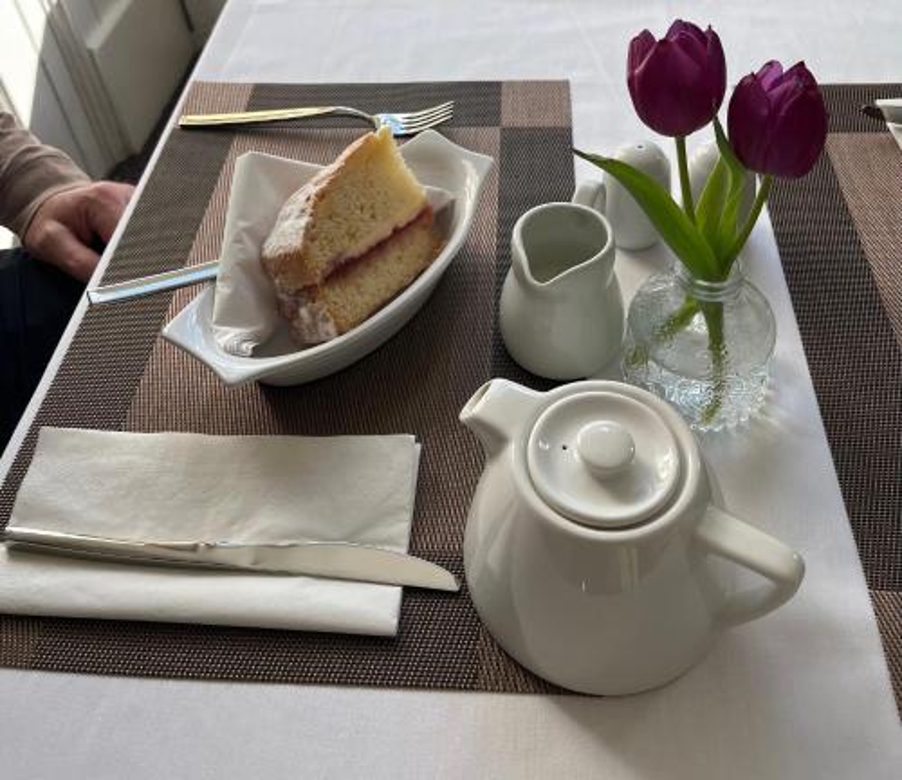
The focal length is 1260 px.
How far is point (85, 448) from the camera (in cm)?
67.5
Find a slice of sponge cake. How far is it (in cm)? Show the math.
Pixel: (349, 241)
Edge pixels: (293, 336), (401, 157)
Span in the image = sqrt((401 - 293)^2 + (336 - 157)^2) = 209 px
True span: about 11.7 cm
Distance from the camera = focal length * true span / span in the image = 1260 * 11.7 / 209 = 70.5 cm
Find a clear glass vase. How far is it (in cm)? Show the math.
Pixel: (702, 345)
Edge pixels: (650, 278), (753, 412)
Span in the image = sqrt((753 - 650)^2 + (412 - 278)^2) = 169 px
True span: about 8.7 cm
Distance from the camera = focal length * true span / span in the image = 1260 * 8.7 / 169 = 64.9 cm
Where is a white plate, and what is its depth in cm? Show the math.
Pixel: (383, 322)
Edge pixels: (224, 380), (491, 163)
Span in the image = sqrt((491 - 224)^2 + (380 - 163)^2) = 344 px
True span: about 18.8 cm
Distance from the camera = focal length * true span / span in the image = 1260 * 18.8 / 344 = 68.9 cm
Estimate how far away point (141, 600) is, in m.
0.612
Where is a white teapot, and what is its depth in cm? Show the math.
Pixel: (605, 538)
Edge pixels: (475, 394), (706, 650)
Span in the image = sqrt((706 - 475)^2 + (650 - 394)^2) = 345 px
True span: about 14.7 cm
Distance from the camera = focal length * true span / span in the image = 1260 * 14.7 / 345 = 53.7 cm
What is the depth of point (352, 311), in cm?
69.3
